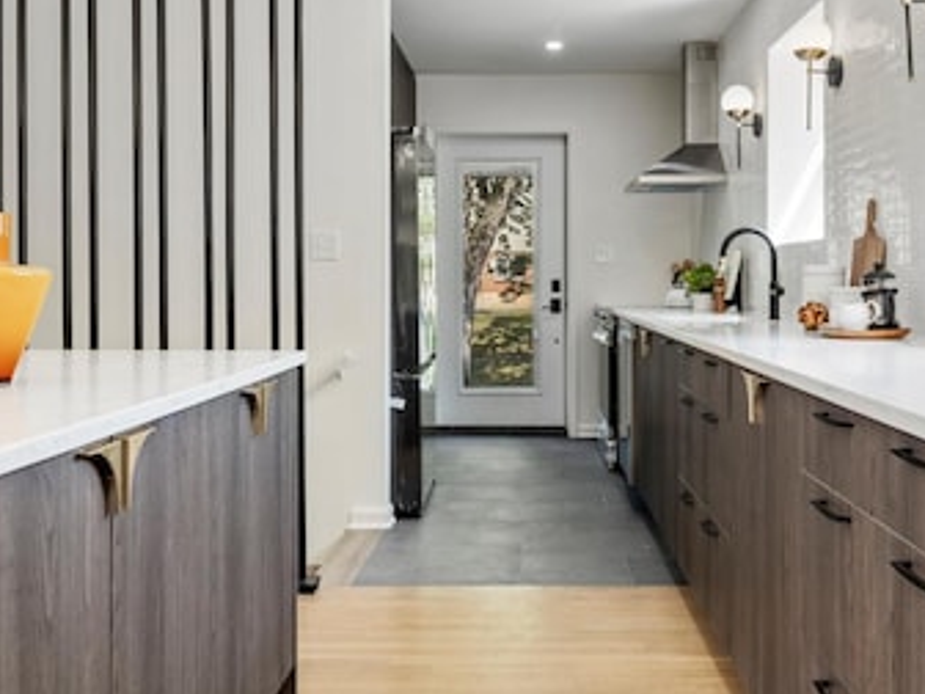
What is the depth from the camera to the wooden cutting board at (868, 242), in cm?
340.8
